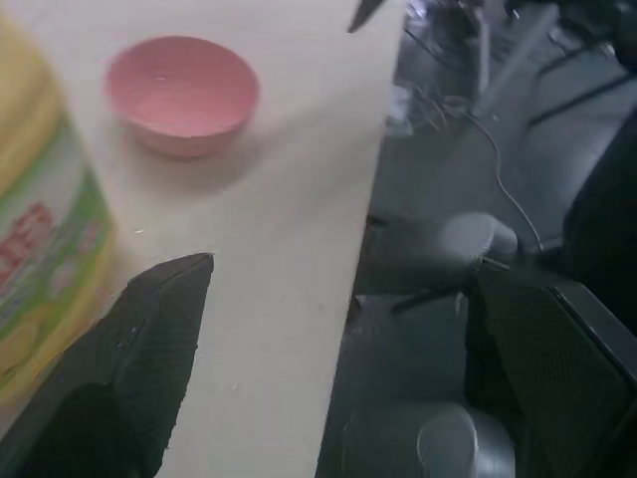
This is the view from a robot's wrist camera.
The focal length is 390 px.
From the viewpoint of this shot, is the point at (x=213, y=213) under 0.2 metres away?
nope
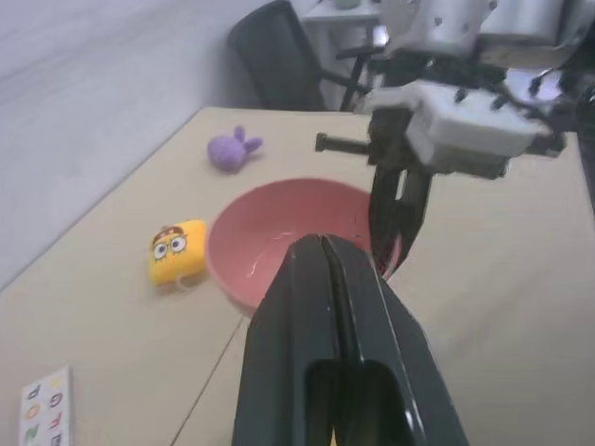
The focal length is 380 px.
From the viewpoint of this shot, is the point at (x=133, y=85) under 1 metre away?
yep
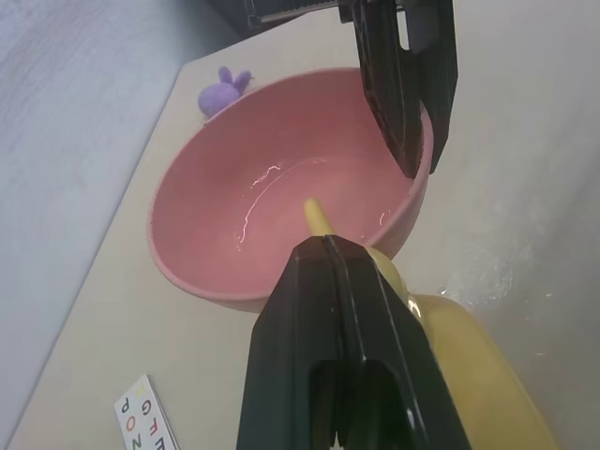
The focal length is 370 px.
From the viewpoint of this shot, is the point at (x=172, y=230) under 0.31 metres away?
yep
